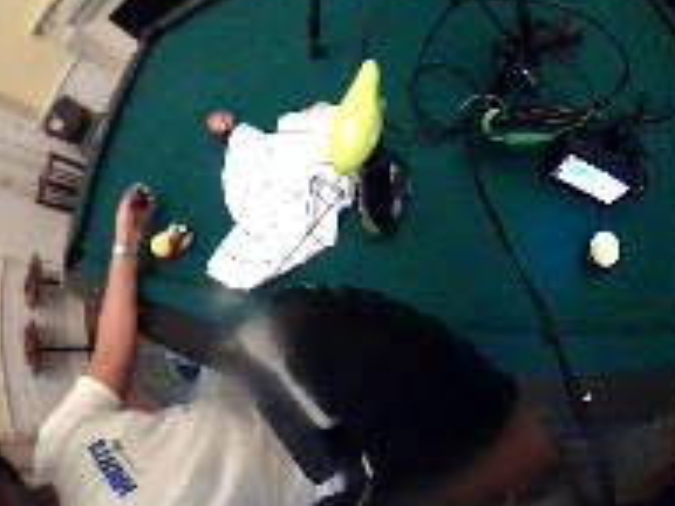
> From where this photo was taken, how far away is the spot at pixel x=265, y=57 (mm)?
~551 millimeters.
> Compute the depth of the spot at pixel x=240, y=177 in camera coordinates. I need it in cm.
~49.9 centimeters.
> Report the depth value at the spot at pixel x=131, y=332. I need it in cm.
~49.9 centimeters.
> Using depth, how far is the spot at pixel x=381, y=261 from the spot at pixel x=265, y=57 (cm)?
~55.7 centimeters.
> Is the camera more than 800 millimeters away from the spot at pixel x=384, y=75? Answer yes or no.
No.
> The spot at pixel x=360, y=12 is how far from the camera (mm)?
~490 millimeters.
